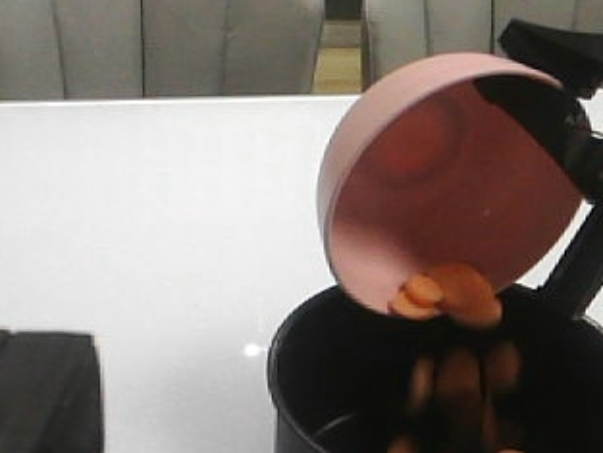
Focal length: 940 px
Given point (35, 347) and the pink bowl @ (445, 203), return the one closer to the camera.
point (35, 347)
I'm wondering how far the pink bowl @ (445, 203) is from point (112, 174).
approx. 15.9 inches
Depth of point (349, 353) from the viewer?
approx. 19.9 inches
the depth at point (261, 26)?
approx. 53.2 inches
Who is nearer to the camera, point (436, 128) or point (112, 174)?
point (436, 128)
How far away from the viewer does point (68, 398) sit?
approx. 3.8 inches
